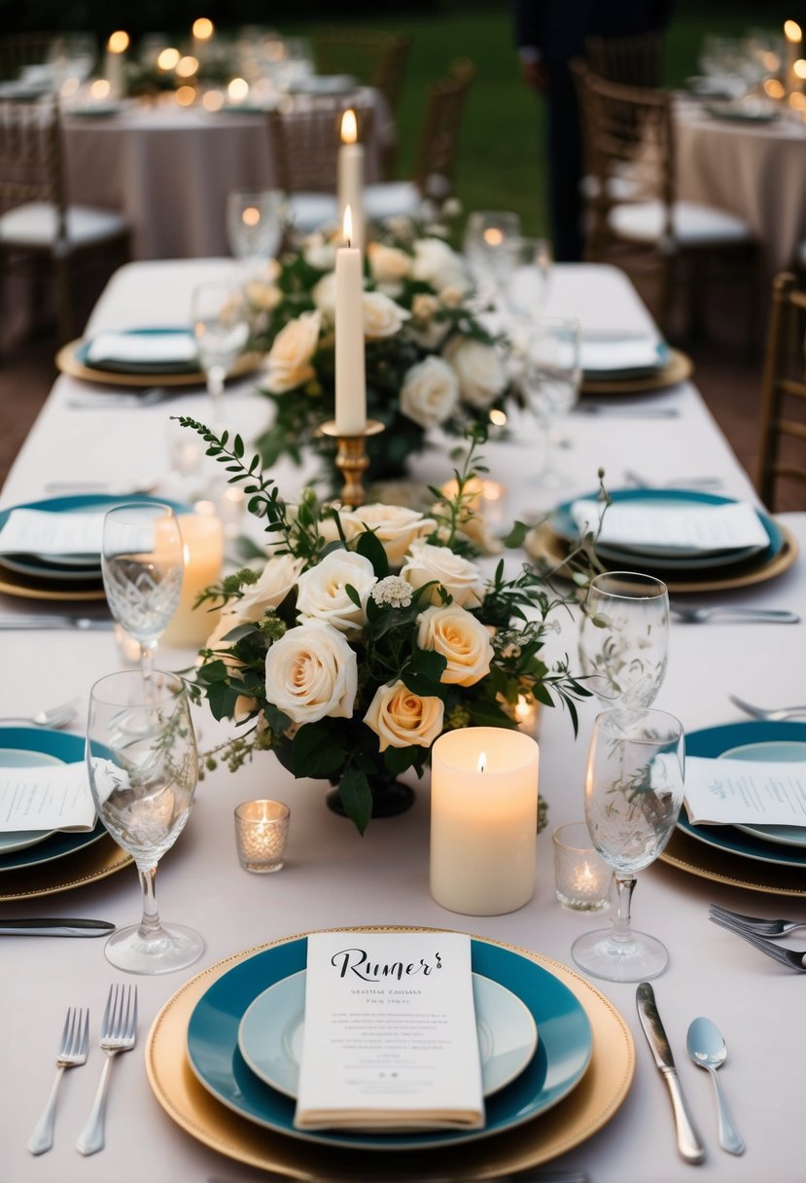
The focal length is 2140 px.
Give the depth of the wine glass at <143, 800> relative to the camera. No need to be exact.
1.6 m
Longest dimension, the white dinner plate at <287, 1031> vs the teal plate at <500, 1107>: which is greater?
The teal plate
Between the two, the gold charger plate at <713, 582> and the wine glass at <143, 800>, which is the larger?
The gold charger plate
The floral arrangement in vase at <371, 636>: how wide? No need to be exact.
0.3 m
